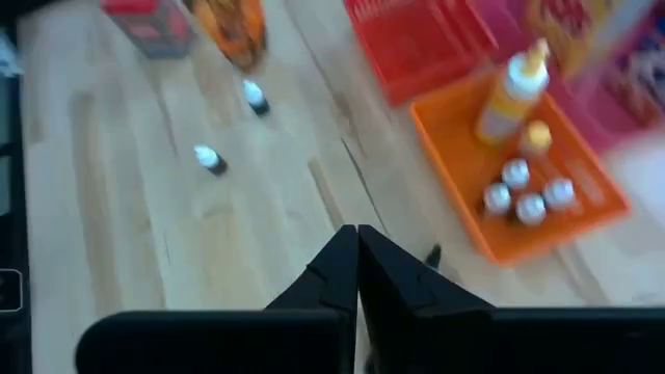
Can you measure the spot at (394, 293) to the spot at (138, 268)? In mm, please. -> 351 mm
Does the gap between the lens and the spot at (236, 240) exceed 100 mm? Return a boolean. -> True
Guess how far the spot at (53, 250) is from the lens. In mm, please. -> 363 mm
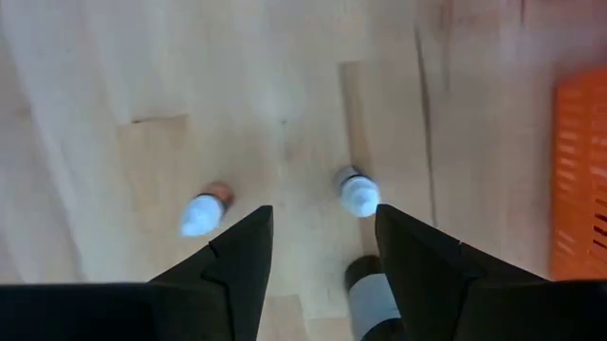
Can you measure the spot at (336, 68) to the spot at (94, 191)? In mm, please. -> 162 mm
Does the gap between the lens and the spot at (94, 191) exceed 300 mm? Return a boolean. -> False
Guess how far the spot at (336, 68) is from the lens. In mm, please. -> 168 mm
